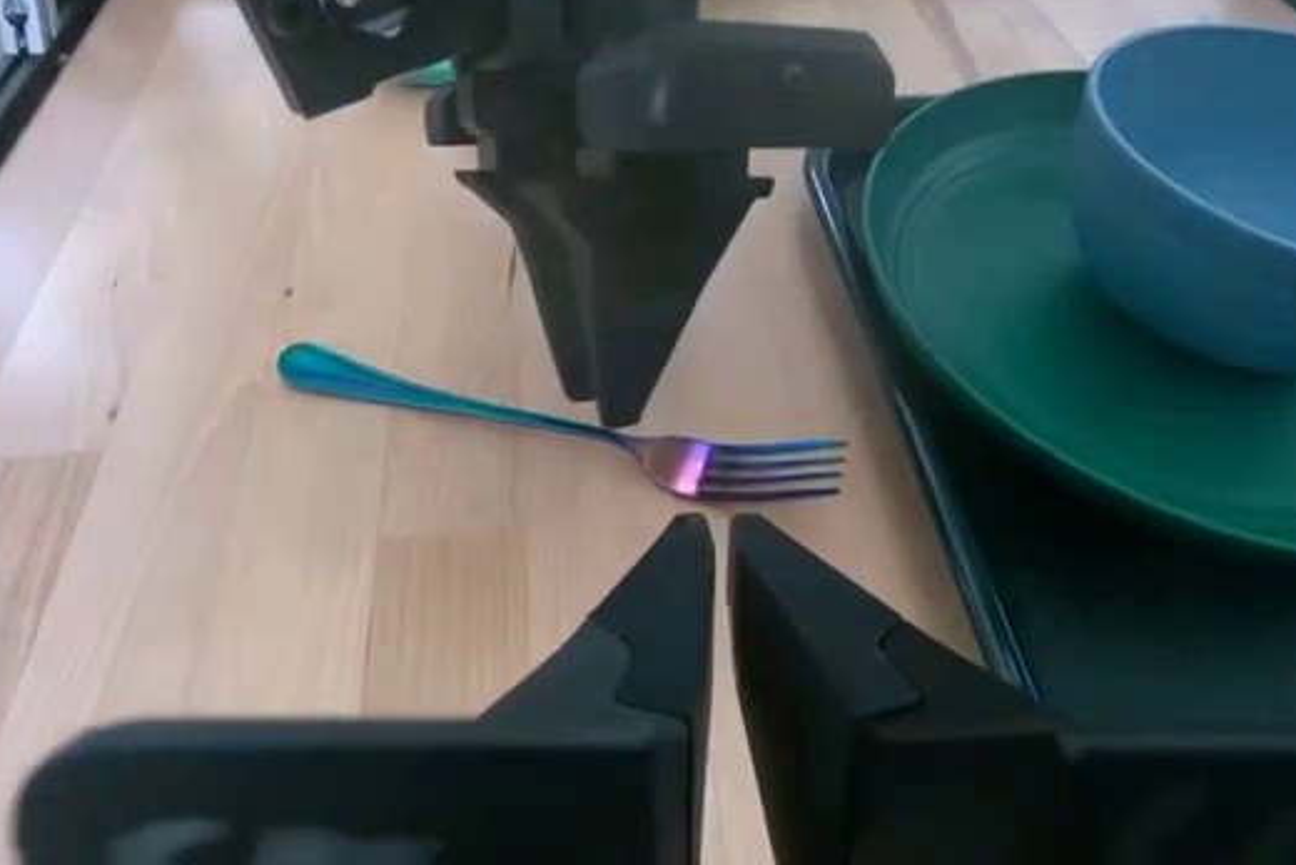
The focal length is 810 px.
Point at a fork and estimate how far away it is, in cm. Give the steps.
Location: (786, 469)
Edges: (288, 382), (835, 482)
Size in the image = √((835 − 288)² + (482 − 382)²) = 556 px
True size ≈ 19.2 cm
Depth = focal length × true size / size in the image = 810 × 19.2 / 556 = 28.0 cm
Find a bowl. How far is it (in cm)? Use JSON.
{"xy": [1262, 143], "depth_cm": 31.3}
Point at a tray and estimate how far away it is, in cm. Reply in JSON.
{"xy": [1157, 636], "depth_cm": 23.6}
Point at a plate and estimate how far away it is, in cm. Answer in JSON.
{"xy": [1294, 467], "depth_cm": 26.9}
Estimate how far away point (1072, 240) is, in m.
0.33
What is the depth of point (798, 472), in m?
0.27
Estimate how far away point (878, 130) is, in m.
0.16
